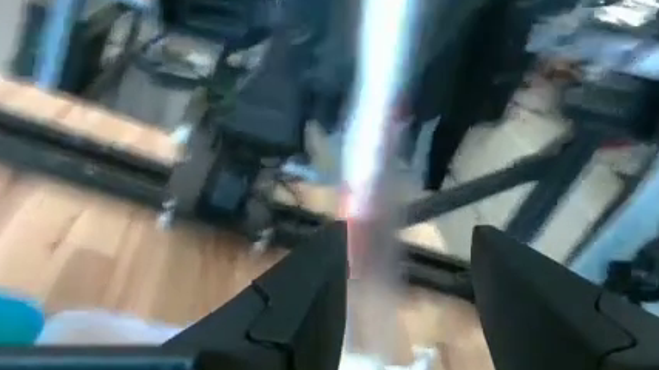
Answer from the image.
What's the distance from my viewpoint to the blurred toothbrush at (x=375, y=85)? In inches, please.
3.9 inches
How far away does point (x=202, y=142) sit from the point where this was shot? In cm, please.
64.1 centimeters
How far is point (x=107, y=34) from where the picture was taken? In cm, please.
215.7 centimeters
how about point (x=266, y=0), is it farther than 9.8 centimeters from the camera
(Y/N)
Y
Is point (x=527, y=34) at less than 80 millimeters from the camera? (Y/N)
N
